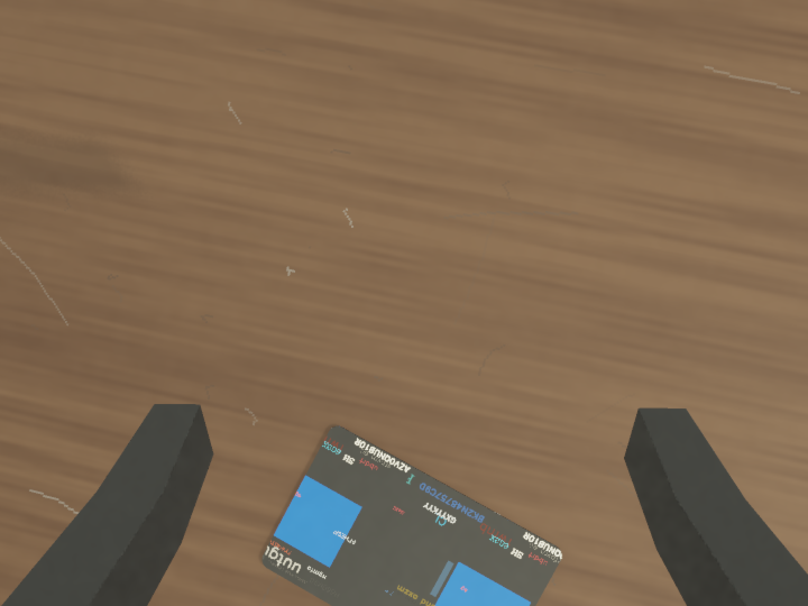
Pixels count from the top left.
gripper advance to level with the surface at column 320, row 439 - 6.4 cm
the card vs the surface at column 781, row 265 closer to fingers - The card
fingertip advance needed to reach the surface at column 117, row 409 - 7.2 cm
